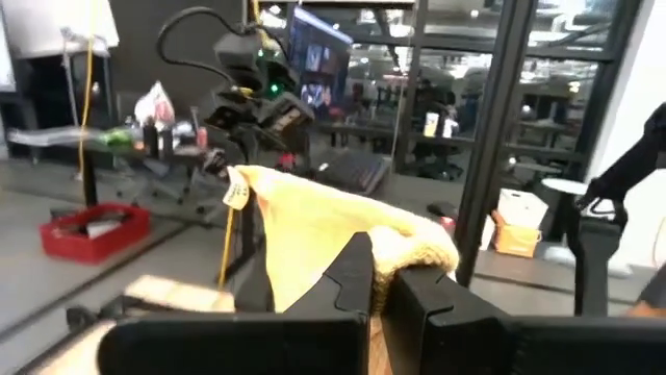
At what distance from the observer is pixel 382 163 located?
123.7cm

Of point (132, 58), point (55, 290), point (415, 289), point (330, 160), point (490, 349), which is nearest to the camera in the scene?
point (490, 349)

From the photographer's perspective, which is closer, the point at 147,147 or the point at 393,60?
the point at 147,147

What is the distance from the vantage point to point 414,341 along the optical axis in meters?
0.067

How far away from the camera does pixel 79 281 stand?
207.7cm

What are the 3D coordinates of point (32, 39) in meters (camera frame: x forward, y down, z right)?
(3.145, -1.425, -2.854)

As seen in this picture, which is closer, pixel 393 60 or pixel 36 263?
pixel 36 263

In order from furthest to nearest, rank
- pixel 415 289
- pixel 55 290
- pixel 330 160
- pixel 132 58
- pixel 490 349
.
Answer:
pixel 132 58 > pixel 55 290 > pixel 330 160 > pixel 415 289 > pixel 490 349

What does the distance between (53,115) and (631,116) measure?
529.5 cm

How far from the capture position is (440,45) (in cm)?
311.2

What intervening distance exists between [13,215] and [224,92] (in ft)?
11.452

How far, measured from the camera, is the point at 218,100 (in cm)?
44.0

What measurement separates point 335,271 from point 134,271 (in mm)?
2620

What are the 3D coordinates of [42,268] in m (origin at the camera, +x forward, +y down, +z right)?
(2.168, 0.505, -1.911)

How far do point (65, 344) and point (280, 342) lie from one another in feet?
2.925

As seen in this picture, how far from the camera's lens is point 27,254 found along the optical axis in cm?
228.7

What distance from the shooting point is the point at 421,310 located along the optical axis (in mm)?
62

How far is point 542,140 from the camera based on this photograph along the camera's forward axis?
3132 mm

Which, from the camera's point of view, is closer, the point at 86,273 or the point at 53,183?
the point at 86,273

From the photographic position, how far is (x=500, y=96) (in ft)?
1.657

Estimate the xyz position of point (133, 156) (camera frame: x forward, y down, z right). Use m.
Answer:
(2.145, -0.216, -1.296)

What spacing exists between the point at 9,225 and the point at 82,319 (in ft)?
9.030

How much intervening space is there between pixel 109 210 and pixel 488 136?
295.5 centimetres
